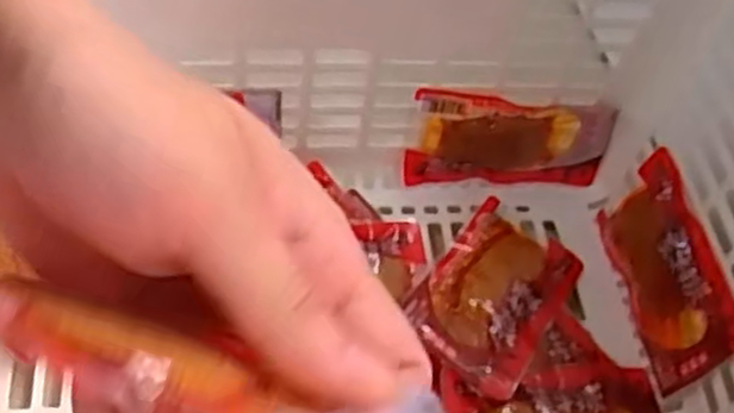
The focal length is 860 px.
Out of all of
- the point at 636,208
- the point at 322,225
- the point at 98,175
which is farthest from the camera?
the point at 636,208

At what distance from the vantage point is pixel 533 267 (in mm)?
453

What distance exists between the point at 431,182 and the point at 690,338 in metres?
0.156

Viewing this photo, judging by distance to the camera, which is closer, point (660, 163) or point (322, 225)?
point (322, 225)

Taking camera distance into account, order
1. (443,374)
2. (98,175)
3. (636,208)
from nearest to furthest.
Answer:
(98,175)
(443,374)
(636,208)

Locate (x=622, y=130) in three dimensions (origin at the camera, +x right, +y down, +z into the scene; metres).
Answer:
(0.137, -0.041, 0.467)

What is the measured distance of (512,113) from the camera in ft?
1.499

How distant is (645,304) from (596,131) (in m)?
0.096

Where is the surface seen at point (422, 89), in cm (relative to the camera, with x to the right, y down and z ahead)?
(2.9, -6.1, 44.7)

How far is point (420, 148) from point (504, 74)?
0.206 ft

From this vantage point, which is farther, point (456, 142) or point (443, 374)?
point (456, 142)

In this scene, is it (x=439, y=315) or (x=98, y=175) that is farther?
(x=439, y=315)

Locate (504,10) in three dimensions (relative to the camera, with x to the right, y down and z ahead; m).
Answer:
(0.066, -0.095, 0.417)

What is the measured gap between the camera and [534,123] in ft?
1.523

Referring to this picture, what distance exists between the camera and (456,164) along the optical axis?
1.569 feet

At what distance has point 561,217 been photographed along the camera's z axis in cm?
49.2

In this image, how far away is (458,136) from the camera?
1.529 ft

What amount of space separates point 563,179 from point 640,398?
13.1 cm

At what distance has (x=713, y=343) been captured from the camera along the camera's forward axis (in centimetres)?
40.8

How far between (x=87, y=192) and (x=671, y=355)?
348mm

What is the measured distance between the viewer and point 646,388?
1.427ft

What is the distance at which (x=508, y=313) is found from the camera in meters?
0.431

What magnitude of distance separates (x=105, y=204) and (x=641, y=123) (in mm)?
357
